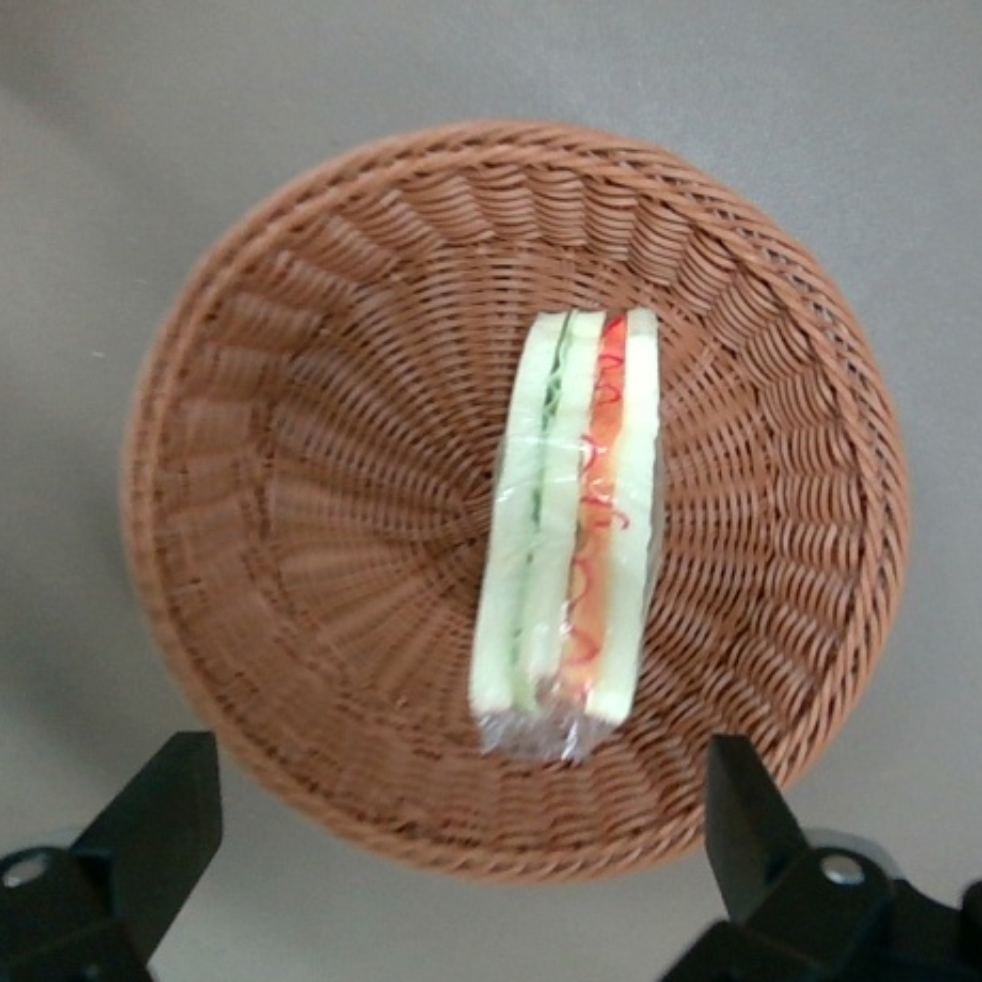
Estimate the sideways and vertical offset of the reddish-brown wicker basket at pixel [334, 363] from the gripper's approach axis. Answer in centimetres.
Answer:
6.8cm to the left, then 7.0cm up.
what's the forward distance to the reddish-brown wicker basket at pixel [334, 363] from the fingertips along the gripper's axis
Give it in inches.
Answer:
Around 7.5in.
